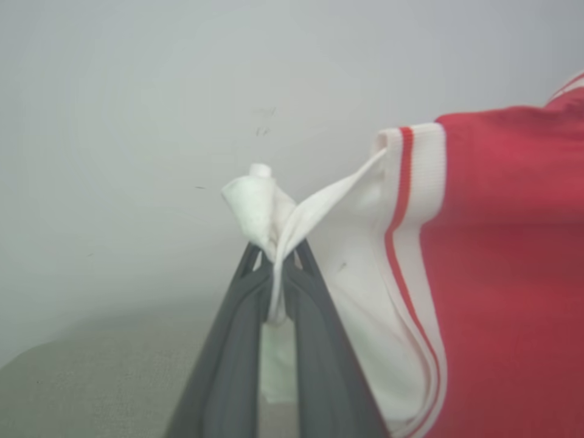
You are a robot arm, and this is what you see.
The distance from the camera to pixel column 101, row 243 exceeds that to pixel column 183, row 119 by 3 in.
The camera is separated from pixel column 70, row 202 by 19 in.
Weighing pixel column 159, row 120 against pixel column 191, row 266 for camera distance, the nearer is pixel column 159, row 120.
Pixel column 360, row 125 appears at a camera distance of 19 in.
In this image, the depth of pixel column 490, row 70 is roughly 18 in.
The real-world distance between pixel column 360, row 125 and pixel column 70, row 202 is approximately 20 in.
